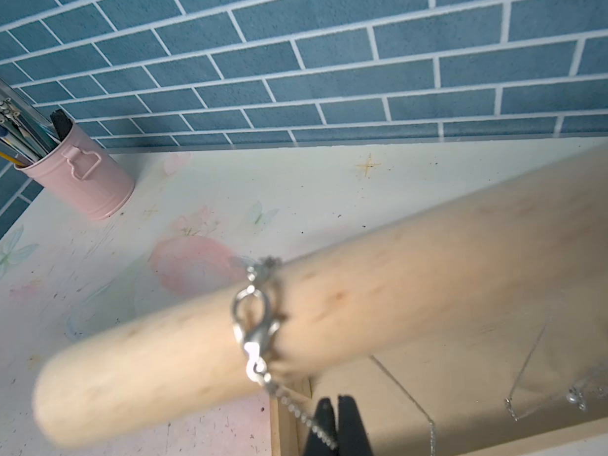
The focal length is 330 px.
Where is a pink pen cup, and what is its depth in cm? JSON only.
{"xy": [75, 172], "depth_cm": 46.5}
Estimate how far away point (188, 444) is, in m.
0.302
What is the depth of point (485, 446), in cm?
23.6
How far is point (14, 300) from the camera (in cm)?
48.9
